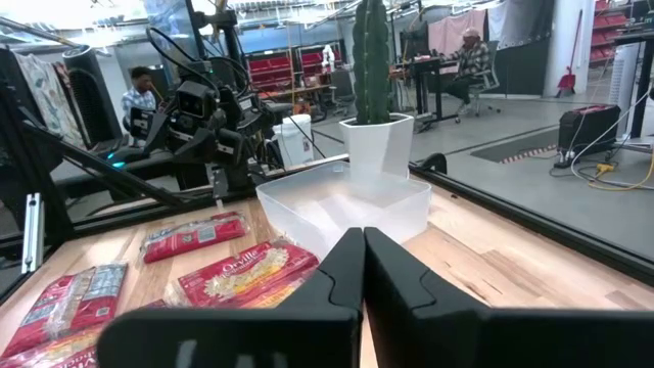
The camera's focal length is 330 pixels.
the spot at pixel (488, 219) depth (from camera)	498 mm
closer: the spot at pixel (302, 139) or the basket seen at (342, 204)	The basket seen at (342, 204)
nearest to cam (the spot at pixel (502, 85)|the spot at pixel (627, 267))	The spot at pixel (627, 267)
distance camera to the spot at pixel (322, 195)	656 mm
the spot at pixel (567, 174)/the spot at pixel (512, 299) closer to camera	The spot at pixel (512, 299)
distance between the spot at pixel (322, 195) and the basket seen at (342, 204)	61 mm
the spot at pixel (567, 174) / the spot at pixel (502, 85) distance	2076 mm
